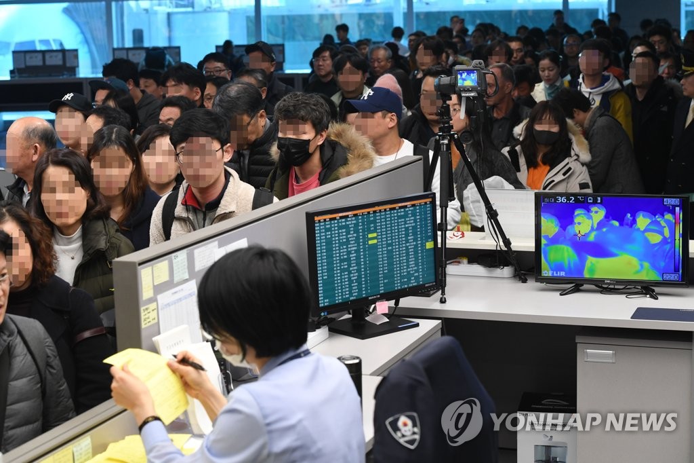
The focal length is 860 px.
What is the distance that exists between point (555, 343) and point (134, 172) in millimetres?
2008

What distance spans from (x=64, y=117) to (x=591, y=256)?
126 inches

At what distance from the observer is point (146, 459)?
180 centimetres

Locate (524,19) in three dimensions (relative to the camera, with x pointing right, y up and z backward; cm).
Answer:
(315, 376, -1532)

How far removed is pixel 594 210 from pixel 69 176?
2040 millimetres

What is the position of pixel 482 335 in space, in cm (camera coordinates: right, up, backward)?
(63, -48, -401)

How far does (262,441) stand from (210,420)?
50cm

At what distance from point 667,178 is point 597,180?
790 millimetres

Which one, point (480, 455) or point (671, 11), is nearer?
point (480, 455)

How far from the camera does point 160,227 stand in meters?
3.28

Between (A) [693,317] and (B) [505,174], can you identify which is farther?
(B) [505,174]

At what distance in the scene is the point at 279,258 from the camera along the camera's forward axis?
67.1 inches

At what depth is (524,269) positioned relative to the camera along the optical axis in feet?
13.0

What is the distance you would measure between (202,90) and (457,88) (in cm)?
336

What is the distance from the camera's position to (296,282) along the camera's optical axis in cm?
169

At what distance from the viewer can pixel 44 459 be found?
1.74 metres

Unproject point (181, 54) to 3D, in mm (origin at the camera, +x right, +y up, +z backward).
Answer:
(-2962, 3169, -15484)

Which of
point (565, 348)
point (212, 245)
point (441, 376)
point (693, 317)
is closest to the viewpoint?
point (441, 376)

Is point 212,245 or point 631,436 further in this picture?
point 631,436

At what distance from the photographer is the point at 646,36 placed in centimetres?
1041

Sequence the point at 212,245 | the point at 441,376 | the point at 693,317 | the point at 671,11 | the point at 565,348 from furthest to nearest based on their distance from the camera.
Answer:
the point at 671,11 → the point at 565,348 → the point at 693,317 → the point at 212,245 → the point at 441,376

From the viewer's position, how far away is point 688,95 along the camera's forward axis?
5.46 meters

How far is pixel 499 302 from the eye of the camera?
3.43 metres
